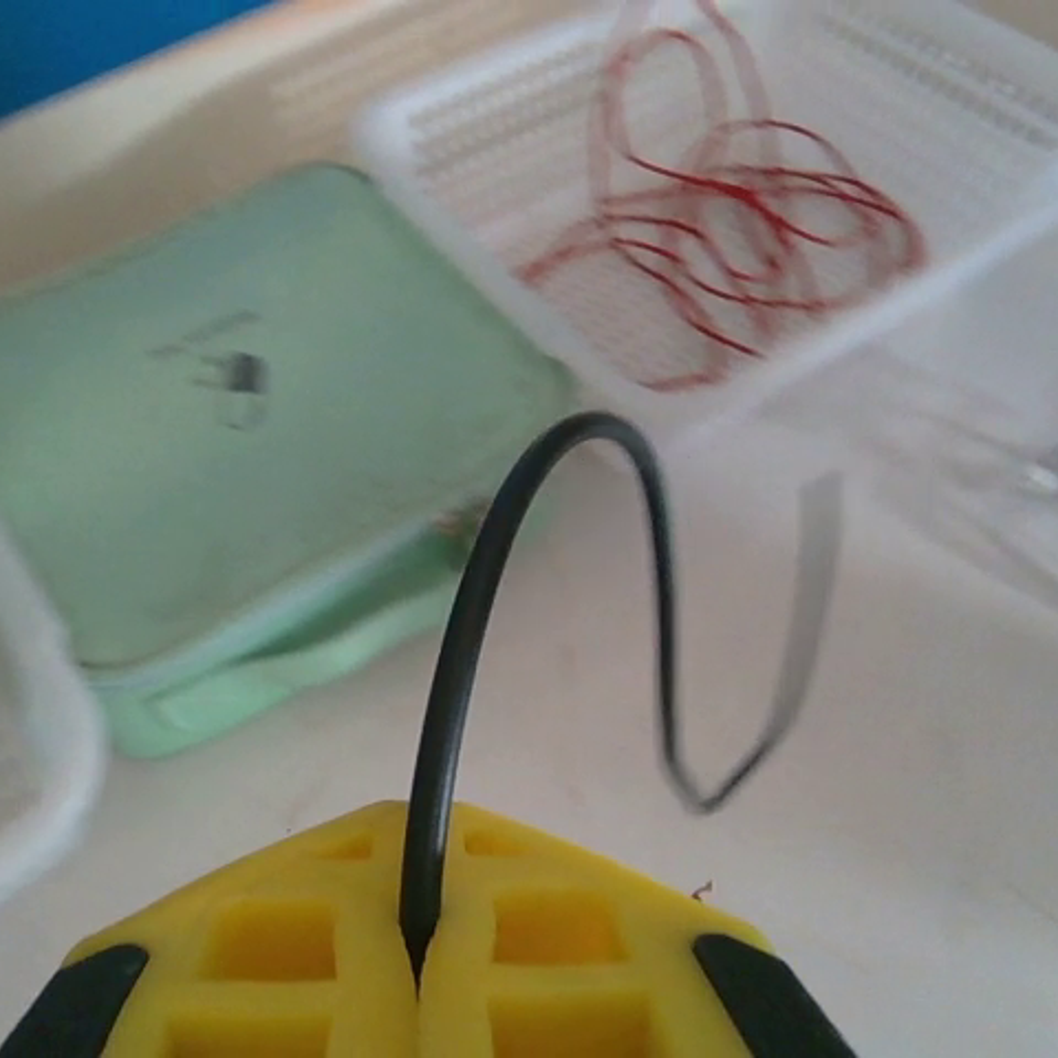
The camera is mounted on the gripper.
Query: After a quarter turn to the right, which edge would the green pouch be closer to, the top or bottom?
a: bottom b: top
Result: b
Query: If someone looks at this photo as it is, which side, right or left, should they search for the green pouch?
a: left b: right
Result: a
